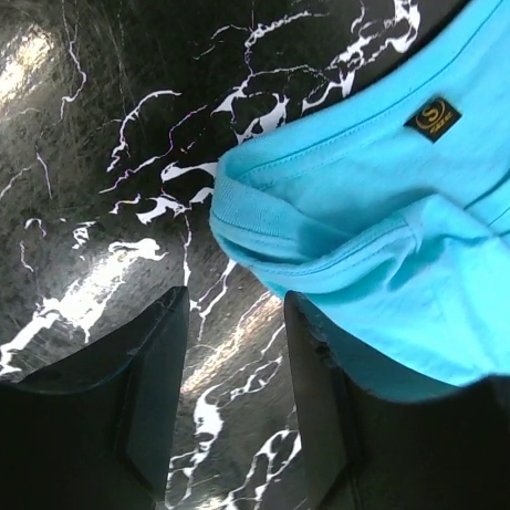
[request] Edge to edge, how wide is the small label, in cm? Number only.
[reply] 1.7
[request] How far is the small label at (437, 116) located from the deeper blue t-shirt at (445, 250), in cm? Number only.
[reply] 6.2
